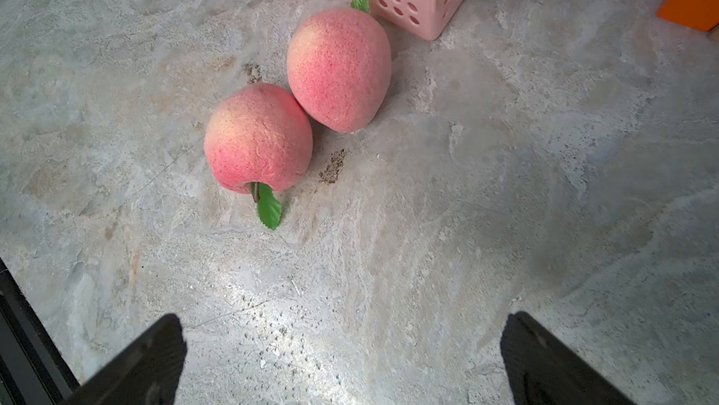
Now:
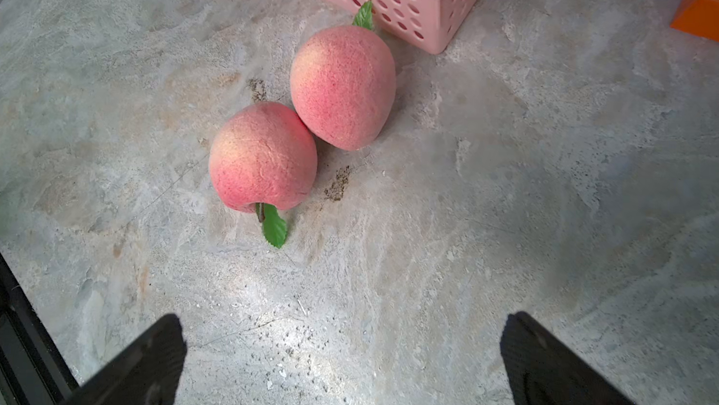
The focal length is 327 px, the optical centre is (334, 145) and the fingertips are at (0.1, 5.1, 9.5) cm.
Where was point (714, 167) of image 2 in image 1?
[695, 150]
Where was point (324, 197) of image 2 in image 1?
[319, 179]
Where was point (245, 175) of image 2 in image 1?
[242, 153]
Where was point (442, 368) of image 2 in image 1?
[433, 344]
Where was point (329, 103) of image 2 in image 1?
[326, 83]
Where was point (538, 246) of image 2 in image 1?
[527, 226]
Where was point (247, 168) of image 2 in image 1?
[244, 146]
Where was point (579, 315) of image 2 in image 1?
[565, 292]
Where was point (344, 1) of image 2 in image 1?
out of view
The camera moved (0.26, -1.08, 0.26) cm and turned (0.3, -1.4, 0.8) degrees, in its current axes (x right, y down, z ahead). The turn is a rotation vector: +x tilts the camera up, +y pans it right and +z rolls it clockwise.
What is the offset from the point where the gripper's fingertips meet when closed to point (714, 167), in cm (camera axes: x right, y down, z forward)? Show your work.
Same point in image 1: (695, 150)
Lens distortion: small
With the camera's turn undone = (695, 150) rotated by (-0.3, 1.4, -0.8) degrees = (713, 147)
Disparity in y = 147 - 167 = -20 px
Pixels from centre = 147 - 145 = 2 px
Depth = (focal length * move down - pixels from centre * move ahead) / disparity = (327 * (-1.08) - 2 * 0.26) / (-20) = (-353.16 - 0.52) / (-20) = -353.68 / (-20) = 17.7 cm
Right of the camera: about 20.7 cm
Down from the camera: about 1.1 cm
From the fingertips = (right, down, depth) - fingertips = (20.7, 1.1, 17.7) - (0.1, 5.1, 9.5) = (20.6, -4.0, 8.2) cm
Between the fingers? no
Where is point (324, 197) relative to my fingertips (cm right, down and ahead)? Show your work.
Same point in image 1: (319, 179)
Lens distortion: small, but non-square pixels can throw off triangulation
Depth by eye: about 25.1 cm
Right of the camera: about -0.8 cm
Down from the camera: about 3.7 cm
From the fingertips = (right, down, depth) - fingertips = (-0.8, 3.7, 25.1) - (0.1, 5.1, 9.5) = (-0.9, -1.4, 15.6) cm
Between the fingers? no
